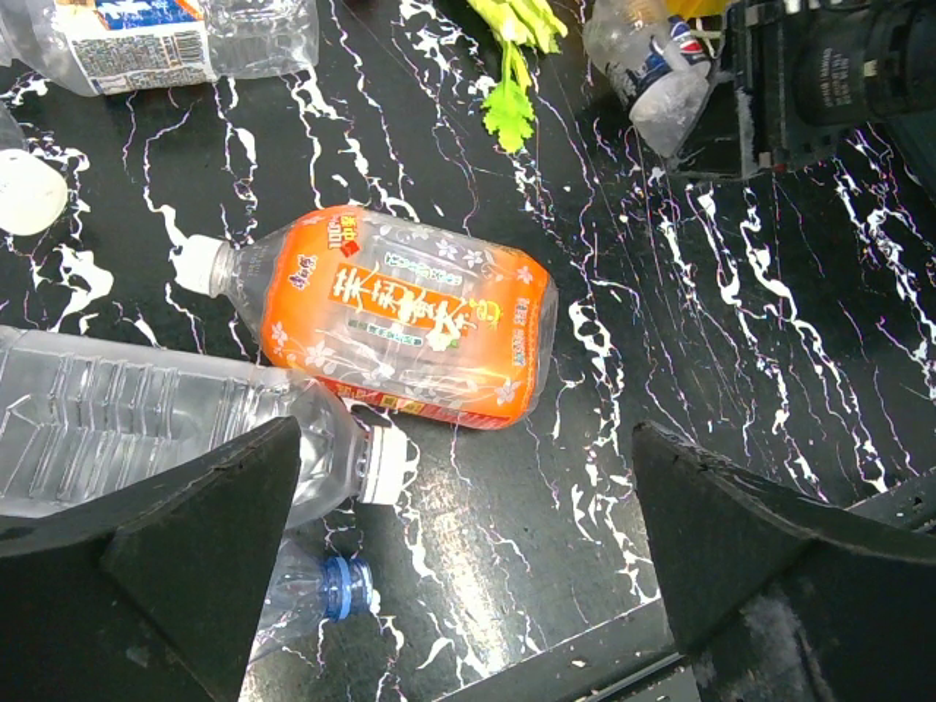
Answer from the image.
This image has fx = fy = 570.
**Question:** How far is the white cap seen at <34, 190> from the end effector fingertips, in meters? No need to be exact. Just the number.
**Answer:** 0.28

**Question:** How far across, left or right, is the orange bottle seen at <424, 321> from the jaws, in meters? No need to be exact. Just the number. Positive means right.
**Answer:** -0.02

**Question:** How far ahead, along the approach direction, is the orange bottle seen at <424, 321> from the gripper fingers, in meters? No need to be exact. Just the number.
**Answer:** 0.12

